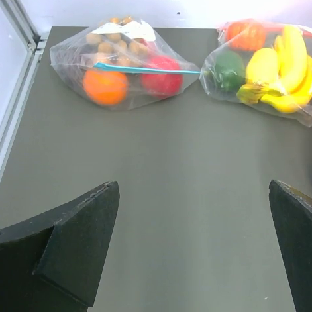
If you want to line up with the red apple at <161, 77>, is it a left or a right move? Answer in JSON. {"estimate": "left"}
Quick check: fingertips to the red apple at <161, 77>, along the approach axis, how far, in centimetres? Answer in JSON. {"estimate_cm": 30.4}
